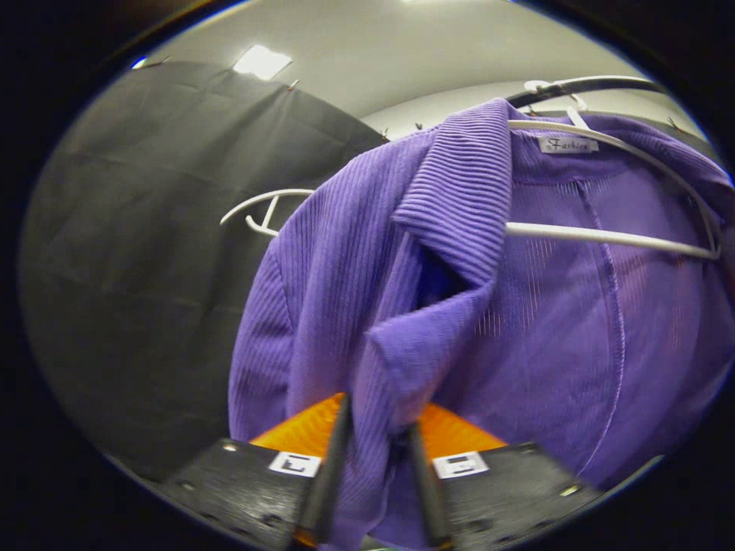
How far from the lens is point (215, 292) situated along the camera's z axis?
567 millimetres

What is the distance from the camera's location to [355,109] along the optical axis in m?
2.373

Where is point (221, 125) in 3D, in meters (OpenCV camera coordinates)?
(-0.504, -0.576, 0.563)

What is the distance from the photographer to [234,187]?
0.610 metres

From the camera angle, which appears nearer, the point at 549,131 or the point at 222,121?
the point at 549,131

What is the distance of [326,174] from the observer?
0.828 m

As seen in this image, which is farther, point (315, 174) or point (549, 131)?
point (315, 174)

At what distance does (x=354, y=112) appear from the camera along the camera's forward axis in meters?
2.452

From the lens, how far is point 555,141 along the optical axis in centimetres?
11.5

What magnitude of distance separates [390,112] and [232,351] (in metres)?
3.090

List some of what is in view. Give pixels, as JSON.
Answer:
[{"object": "white hanger", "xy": [613, 236]}, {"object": "purple corduroy jacket", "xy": [506, 306]}]

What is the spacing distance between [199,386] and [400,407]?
0.690 meters

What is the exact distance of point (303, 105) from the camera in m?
0.780

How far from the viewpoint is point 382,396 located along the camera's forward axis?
94 mm

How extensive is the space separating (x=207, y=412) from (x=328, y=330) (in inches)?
27.45

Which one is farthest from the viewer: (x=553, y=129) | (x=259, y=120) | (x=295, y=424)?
(x=259, y=120)

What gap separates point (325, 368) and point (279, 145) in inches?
34.38

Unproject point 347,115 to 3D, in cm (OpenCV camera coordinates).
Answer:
(-11.1, -86.9, 93.2)
